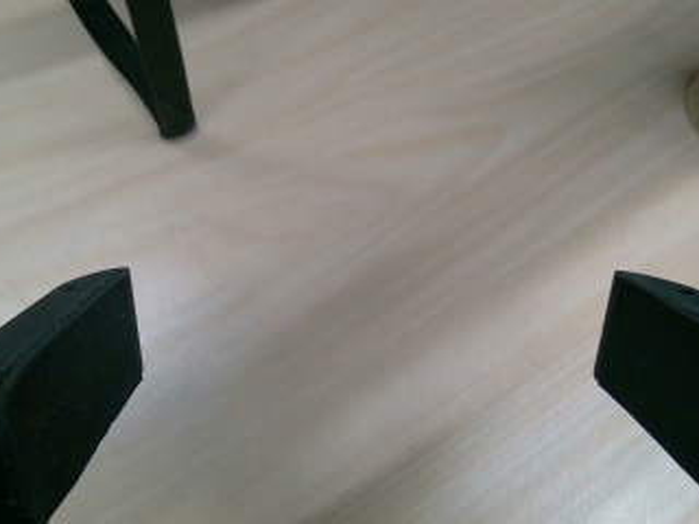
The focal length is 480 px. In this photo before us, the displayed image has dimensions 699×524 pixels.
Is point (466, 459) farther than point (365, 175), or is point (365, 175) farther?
point (365, 175)

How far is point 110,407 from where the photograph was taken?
2.98 inches

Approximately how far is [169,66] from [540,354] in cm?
15.6

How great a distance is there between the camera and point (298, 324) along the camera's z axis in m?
0.154

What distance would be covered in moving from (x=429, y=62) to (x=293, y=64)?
2.41 inches

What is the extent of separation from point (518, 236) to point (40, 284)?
0.167m

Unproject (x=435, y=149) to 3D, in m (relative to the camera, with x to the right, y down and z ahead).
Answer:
(0.034, -0.045, 0.192)

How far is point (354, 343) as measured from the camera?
152 millimetres

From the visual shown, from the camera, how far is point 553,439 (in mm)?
143

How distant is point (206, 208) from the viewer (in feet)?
0.562

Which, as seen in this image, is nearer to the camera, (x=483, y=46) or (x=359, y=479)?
(x=359, y=479)

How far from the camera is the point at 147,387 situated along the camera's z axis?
0.140 meters

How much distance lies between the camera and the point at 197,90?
0.198m

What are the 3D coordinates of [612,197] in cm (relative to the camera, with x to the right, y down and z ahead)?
(10.2, -2.5, 18.8)

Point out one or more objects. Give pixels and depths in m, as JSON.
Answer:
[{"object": "black shelf leg", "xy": [153, 66], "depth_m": 0.155}]

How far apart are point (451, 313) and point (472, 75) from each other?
116mm

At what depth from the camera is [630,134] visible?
204 millimetres

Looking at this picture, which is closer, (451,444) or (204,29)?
(451,444)
